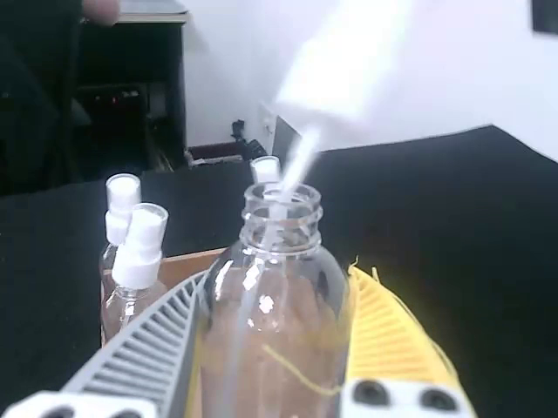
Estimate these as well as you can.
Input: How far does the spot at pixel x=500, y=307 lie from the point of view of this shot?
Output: 39.5cm
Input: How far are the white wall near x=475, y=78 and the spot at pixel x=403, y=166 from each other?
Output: 30.2cm
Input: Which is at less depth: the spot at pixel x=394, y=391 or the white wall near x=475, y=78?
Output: the spot at pixel x=394, y=391
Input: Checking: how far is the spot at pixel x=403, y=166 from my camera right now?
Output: 62.7cm
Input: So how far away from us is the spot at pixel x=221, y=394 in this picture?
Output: 10.4cm
